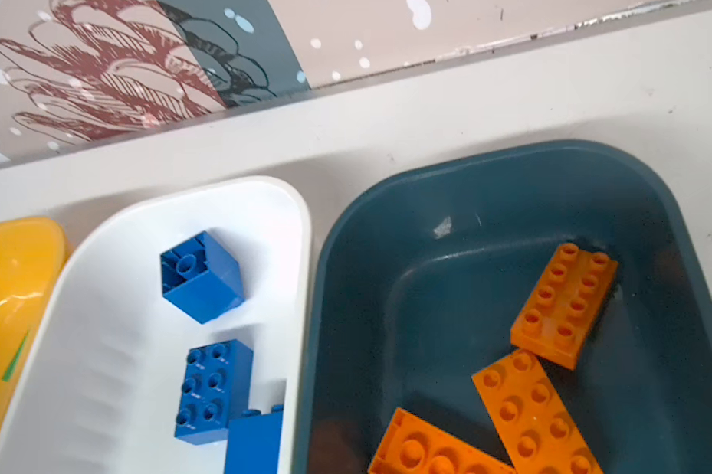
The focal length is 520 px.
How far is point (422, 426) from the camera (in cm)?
25.0
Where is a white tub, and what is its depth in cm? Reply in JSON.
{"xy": [90, 452], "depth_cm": 29.3}
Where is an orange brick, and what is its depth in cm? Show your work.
Location: (554, 322)
Edges: (534, 289), (596, 316)
Span in pixels = √((596 - 534)² + (316 - 289)²) = 68 px
Actual span ≈ 3.1 cm
Distance = focal length × actual span / span in pixels = 520 × 3.1 / 68 = 23.7 cm
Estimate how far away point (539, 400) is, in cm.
23.2
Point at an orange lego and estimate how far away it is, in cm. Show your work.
Location: (549, 452)
Edges: (506, 447), (568, 415)
Span in pixels = √((568 - 506)² + (447 - 415)²) = 70 px
Actual span ≈ 3.0 cm
Distance = focal length × actual span / span in pixels = 520 × 3.0 / 70 = 22.3 cm
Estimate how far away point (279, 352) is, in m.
0.309
